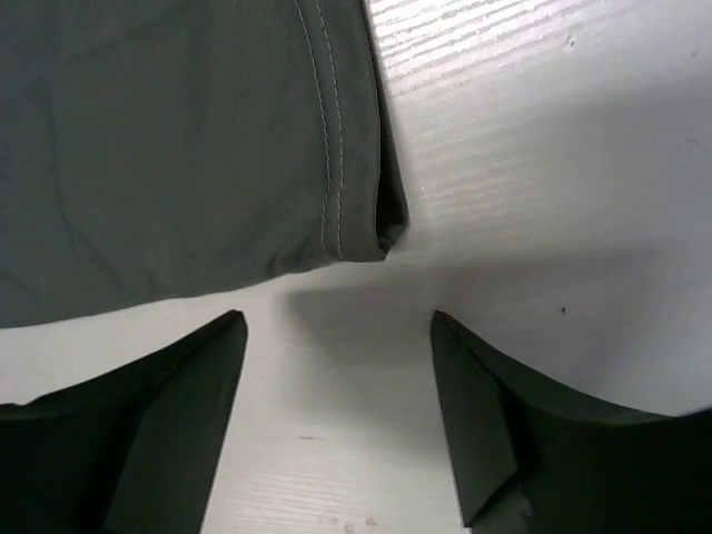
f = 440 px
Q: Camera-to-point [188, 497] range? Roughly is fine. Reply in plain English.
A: Close to 10 centimetres.
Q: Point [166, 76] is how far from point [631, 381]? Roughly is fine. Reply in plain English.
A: Around 18 centimetres.
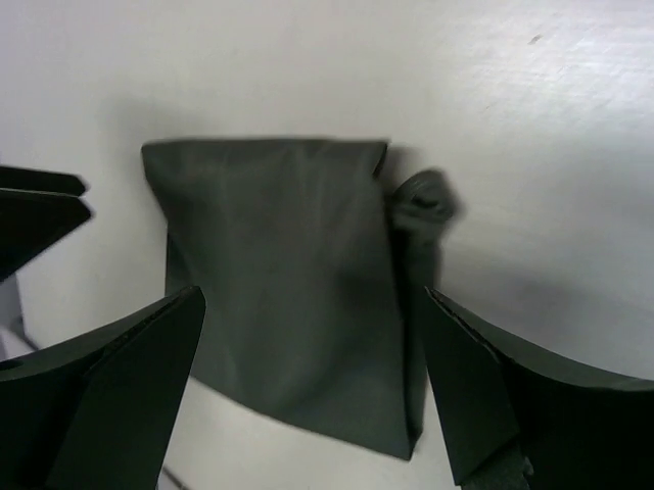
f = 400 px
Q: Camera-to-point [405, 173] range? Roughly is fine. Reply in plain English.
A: Close to 22 centimetres.
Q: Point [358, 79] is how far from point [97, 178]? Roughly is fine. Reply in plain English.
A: Around 32 centimetres.
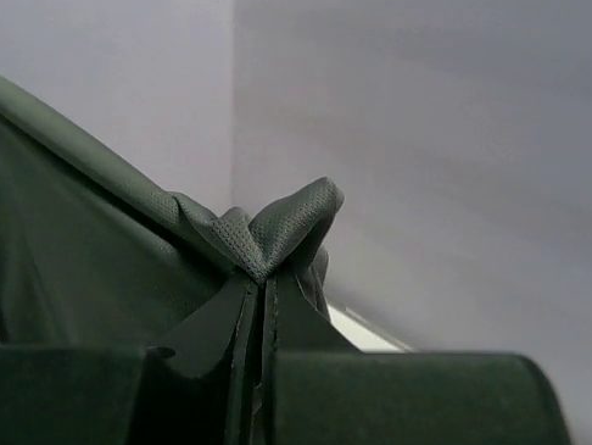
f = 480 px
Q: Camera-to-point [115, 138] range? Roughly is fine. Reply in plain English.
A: Close to 89 centimetres.
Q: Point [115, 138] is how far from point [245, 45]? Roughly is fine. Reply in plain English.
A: Around 33 centimetres.
